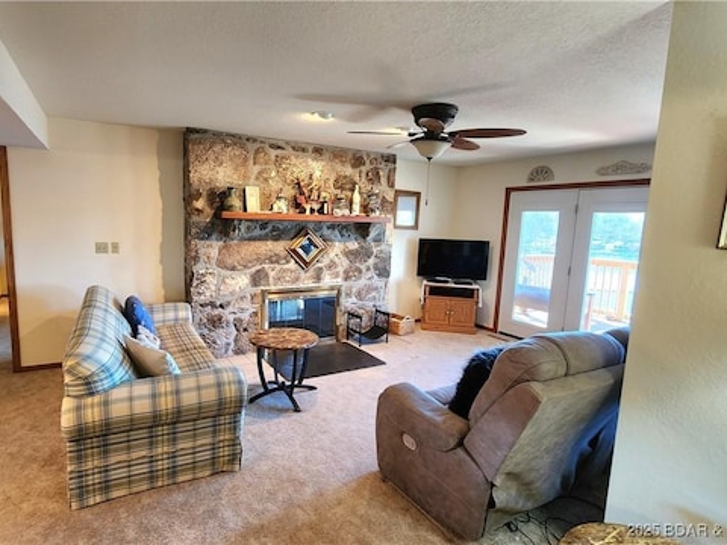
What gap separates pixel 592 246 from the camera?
475cm

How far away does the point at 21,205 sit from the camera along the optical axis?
3.28 metres

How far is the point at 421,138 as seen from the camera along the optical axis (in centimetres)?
294

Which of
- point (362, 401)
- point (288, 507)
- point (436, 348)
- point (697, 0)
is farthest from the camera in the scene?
point (436, 348)

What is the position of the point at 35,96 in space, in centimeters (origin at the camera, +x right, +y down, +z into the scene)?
(-234, -126, 268)

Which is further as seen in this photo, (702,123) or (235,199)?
(235,199)

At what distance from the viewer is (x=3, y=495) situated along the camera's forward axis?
1937 mm

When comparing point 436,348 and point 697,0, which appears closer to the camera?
point 697,0

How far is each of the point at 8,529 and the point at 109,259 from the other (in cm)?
251

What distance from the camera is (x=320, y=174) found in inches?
183

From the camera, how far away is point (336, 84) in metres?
2.48

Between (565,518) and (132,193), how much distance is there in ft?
13.6

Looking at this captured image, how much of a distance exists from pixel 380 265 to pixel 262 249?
5.35ft

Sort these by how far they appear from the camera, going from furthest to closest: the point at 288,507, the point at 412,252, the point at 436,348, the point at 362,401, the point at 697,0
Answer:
the point at 412,252 → the point at 436,348 → the point at 362,401 → the point at 288,507 → the point at 697,0

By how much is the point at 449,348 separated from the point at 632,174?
259 cm

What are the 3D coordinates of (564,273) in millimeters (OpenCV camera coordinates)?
(2314, 8, 5008)

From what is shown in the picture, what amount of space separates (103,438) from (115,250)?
7.79ft

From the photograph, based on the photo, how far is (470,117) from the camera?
329cm

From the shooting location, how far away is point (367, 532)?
196cm

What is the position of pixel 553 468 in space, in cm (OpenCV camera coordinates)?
(87, 91, 198)

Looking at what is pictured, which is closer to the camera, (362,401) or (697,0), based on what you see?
(697,0)

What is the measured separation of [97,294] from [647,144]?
514 centimetres

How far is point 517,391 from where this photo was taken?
5.52ft
